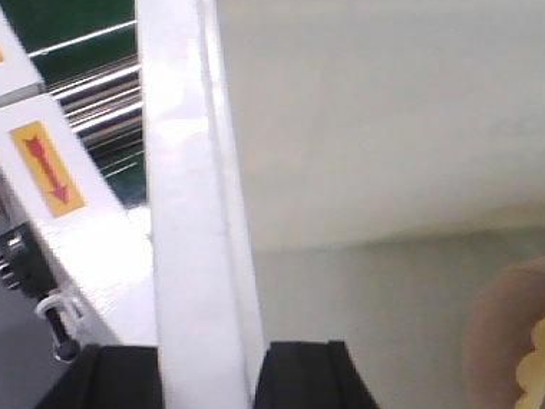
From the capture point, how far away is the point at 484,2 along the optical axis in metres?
0.241

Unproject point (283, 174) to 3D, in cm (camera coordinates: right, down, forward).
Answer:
(0.5, -1.3, 30.7)

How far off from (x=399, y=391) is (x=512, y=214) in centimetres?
11.0

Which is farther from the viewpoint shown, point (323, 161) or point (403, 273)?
point (403, 273)

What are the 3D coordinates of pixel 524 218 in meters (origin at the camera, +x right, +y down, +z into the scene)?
(0.131, 0.008, 0.385)

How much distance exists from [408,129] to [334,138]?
0.030 m

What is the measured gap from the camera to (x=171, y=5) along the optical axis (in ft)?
0.473

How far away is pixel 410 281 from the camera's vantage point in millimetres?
377

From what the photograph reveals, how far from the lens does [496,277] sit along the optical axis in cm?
34.0

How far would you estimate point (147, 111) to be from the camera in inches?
5.09

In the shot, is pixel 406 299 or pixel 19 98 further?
pixel 19 98

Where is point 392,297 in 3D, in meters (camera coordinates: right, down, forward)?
(0.061, 0.048, 0.371)

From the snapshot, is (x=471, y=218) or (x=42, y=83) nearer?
(x=471, y=218)

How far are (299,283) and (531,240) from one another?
0.129 m

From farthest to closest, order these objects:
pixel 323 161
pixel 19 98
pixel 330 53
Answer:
pixel 19 98 → pixel 323 161 → pixel 330 53

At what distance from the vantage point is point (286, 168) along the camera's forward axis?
0.302m

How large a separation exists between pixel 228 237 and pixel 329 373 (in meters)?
0.032

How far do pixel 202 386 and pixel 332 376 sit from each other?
0.018 meters

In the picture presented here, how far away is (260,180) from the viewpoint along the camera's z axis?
306 millimetres

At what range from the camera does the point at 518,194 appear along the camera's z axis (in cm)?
35.8

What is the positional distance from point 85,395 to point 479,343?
27.2cm

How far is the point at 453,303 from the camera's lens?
0.373m

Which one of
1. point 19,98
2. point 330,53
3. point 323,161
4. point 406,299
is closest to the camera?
point 330,53
